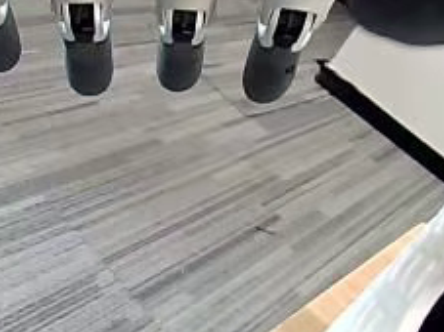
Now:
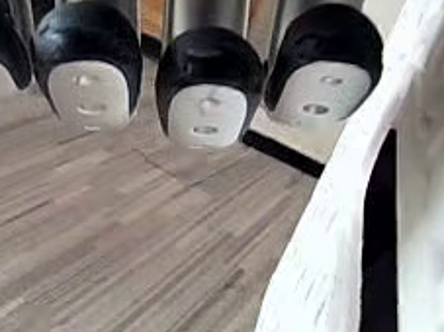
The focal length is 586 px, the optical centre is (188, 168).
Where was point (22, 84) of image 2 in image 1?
moved
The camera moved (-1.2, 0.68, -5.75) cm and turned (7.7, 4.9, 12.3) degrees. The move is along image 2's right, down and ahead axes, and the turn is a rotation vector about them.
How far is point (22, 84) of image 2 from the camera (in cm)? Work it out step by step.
In image 1: it moved, so can't triangulate
Depth ≈ 10.8 cm
